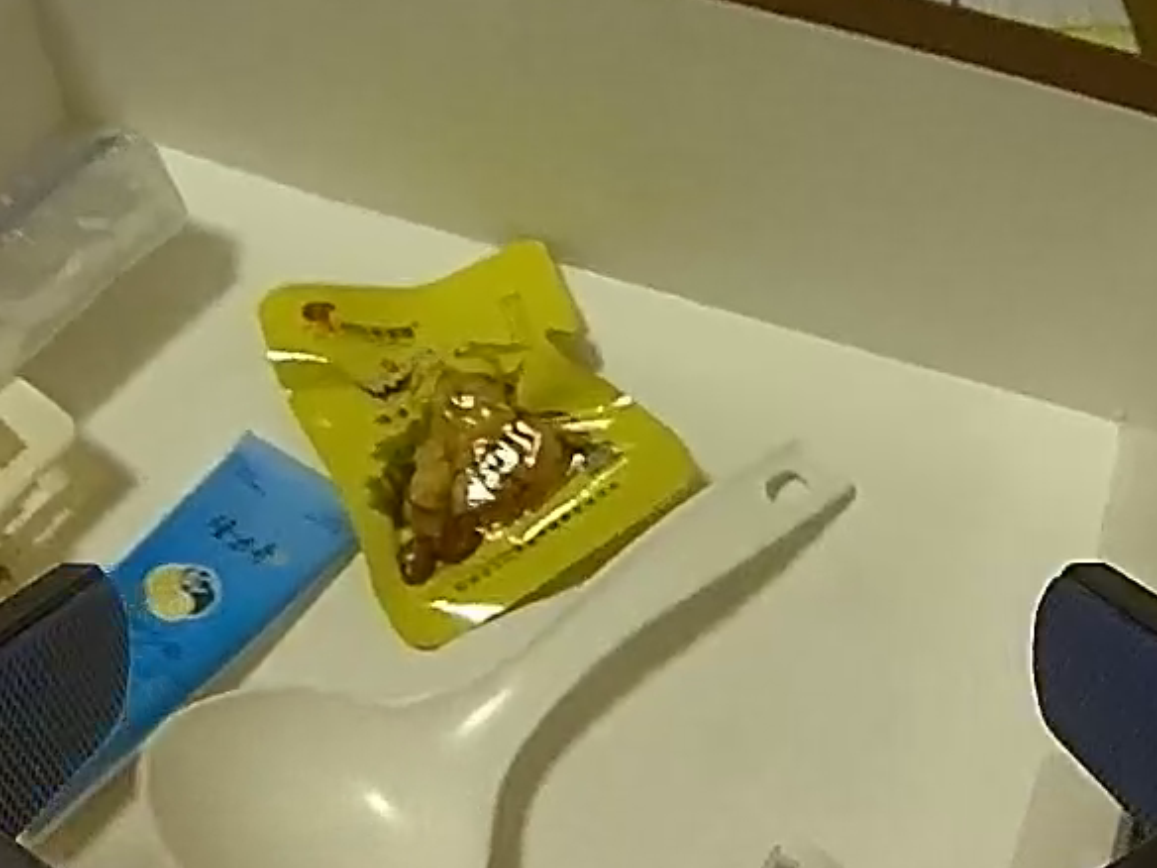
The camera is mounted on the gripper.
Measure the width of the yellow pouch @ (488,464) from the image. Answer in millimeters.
68

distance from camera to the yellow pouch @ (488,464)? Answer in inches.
13.6

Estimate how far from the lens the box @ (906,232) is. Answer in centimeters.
34.8

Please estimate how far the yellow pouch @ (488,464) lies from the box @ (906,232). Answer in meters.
0.114

